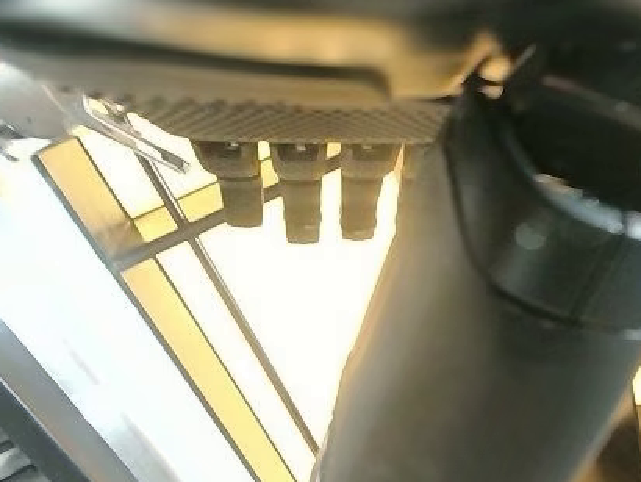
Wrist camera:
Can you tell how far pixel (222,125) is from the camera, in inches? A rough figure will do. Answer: 3
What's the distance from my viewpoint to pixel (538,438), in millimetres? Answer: 58
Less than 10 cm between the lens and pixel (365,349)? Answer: yes
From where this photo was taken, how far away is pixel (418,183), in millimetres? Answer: 60
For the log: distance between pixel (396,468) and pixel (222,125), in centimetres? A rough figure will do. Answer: 6
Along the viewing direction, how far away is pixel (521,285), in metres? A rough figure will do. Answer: 0.05
